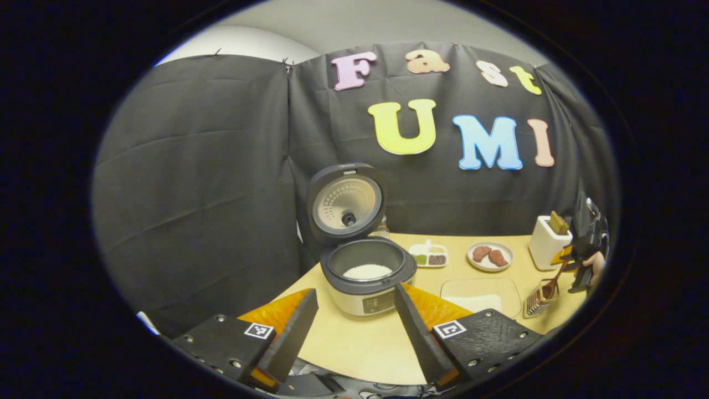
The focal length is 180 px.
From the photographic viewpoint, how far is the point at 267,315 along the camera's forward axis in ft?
0.274

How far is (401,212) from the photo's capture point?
0.953 meters

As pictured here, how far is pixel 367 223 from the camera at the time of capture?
1.868 feet

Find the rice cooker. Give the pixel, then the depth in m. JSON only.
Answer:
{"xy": [363, 288], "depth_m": 0.351}

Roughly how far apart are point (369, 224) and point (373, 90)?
0.821m

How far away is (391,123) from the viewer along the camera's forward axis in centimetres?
82.2

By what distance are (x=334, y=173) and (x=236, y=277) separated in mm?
840

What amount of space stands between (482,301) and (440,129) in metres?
0.857

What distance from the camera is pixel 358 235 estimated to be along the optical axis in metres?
0.569

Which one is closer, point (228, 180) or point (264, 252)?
point (228, 180)

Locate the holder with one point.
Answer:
(538, 299)

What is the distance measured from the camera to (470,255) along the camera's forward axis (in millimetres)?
588

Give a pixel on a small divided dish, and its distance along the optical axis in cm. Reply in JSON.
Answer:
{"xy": [429, 255], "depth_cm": 66.2}

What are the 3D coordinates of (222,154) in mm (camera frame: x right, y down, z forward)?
(-676, -286, 683)

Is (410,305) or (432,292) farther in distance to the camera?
(432,292)

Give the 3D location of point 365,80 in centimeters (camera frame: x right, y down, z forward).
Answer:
(5.8, -80.1, 78.4)

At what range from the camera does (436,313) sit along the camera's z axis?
8.4 centimetres

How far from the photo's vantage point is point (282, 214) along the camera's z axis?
99.7 cm

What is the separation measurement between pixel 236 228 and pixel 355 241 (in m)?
0.647

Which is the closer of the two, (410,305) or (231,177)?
(410,305)
